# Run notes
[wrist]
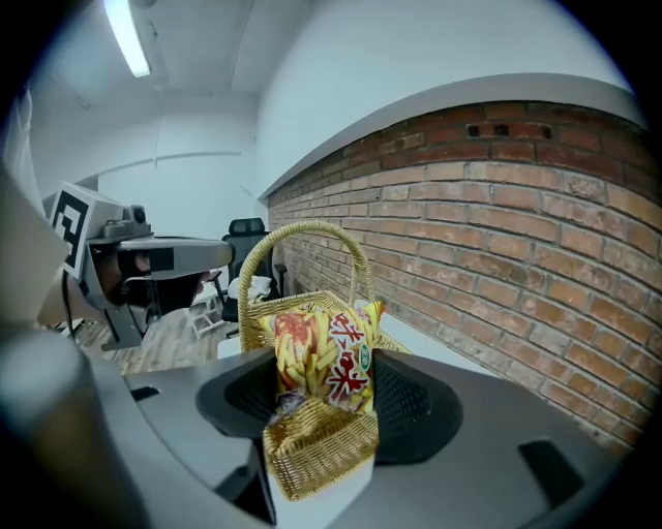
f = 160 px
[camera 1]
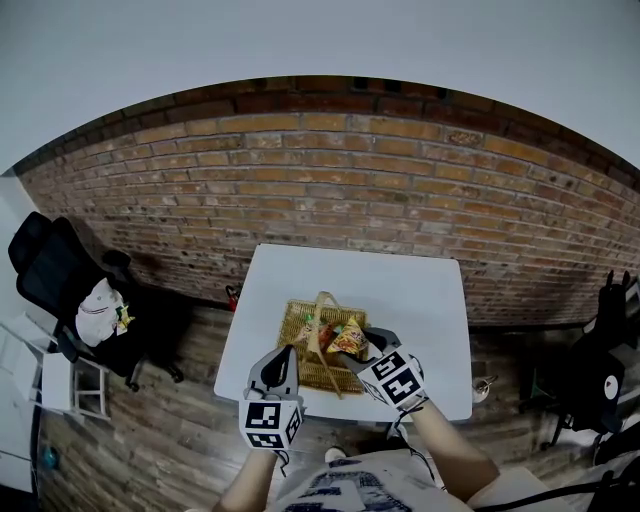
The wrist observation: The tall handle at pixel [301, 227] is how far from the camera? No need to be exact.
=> ~13 centimeters
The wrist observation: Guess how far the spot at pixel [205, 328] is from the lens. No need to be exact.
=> ~145 centimeters
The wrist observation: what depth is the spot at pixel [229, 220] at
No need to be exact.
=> ~191 centimeters
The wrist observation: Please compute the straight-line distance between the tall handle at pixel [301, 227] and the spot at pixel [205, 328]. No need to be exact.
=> ~201 centimeters
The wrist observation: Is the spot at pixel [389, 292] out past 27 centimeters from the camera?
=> yep
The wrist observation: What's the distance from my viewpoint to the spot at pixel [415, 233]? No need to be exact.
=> ~45 centimeters
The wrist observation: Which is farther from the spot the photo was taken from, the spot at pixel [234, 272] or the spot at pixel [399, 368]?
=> the spot at pixel [234, 272]
